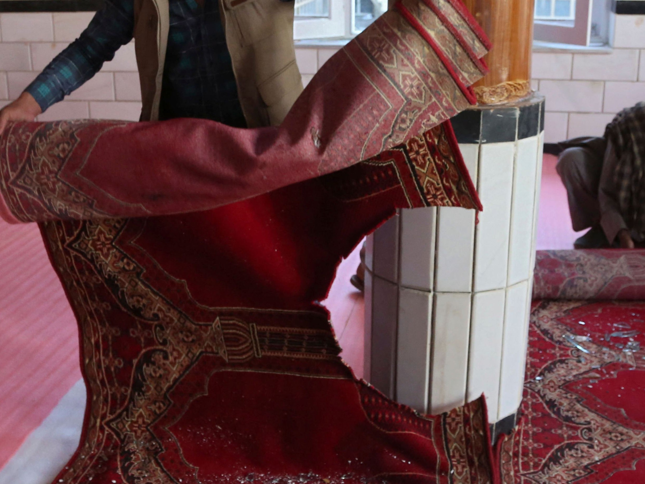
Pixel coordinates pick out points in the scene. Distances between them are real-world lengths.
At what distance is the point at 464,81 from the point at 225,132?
506mm

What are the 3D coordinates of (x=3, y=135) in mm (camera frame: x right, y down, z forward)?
(-684, -227, 2071)

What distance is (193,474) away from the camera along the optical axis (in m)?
2.28

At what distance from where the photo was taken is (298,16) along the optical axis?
587 centimetres

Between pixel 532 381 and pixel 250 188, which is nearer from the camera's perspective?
pixel 250 188

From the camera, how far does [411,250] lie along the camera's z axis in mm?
2296

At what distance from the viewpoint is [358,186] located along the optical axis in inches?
82.0

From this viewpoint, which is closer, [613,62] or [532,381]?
[532,381]

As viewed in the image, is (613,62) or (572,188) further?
(613,62)

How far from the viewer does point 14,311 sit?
3352 mm

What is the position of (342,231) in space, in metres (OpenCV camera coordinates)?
(0.04, -0.02, 2.12)

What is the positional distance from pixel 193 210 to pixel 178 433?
65 centimetres

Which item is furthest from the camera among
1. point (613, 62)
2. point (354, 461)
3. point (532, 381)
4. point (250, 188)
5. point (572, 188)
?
point (613, 62)

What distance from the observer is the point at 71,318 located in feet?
10.9

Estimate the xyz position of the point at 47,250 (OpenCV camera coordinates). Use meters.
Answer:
(-0.72, 0.02, 2.51)

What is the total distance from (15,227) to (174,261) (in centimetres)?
241

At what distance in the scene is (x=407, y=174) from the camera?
2038mm

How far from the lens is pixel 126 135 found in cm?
200

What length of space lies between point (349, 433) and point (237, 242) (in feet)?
1.80

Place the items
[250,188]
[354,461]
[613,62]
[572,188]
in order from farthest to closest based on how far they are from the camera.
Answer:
[613,62] > [572,188] > [354,461] > [250,188]

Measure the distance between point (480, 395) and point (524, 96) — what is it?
2.43ft

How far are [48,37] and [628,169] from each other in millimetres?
3976

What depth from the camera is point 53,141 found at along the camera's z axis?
204 centimetres
